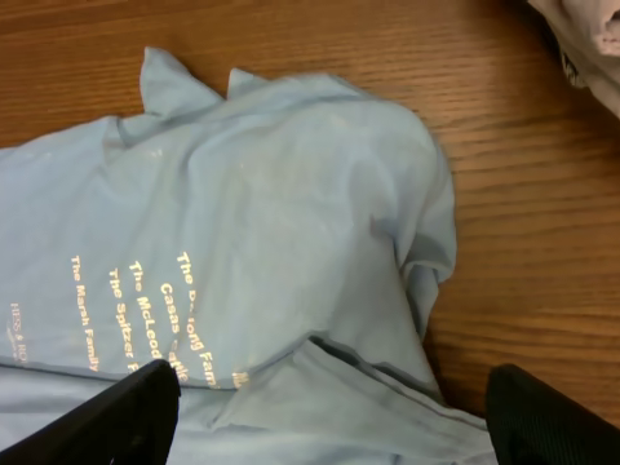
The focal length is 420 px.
How far away along the pointing direction is the T-shirt located at [212, 234] from the gripper fingertips? Reply in plain English. Answer: The approach depth from the fingertips to the T-shirt located at [212, 234] is about 18.9 centimeters.
can u tell if the T-shirt located at [212, 234] is left or right of gripper
Reply in plain English. Answer: Relative to the gripper, the T-shirt located at [212, 234] is on the left.
